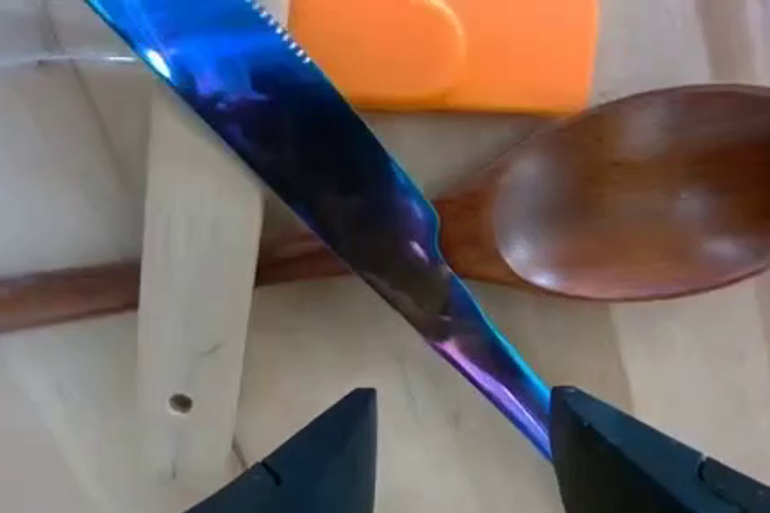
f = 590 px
(1) Would the right arm have the shorter reach to the pale wooden handle, if arms stood at the photo's left and right edges?
Solution: No
(2) If the gripper moved right, as seen from its wrist camera, would that carry it toward the pale wooden handle?
Solution: No
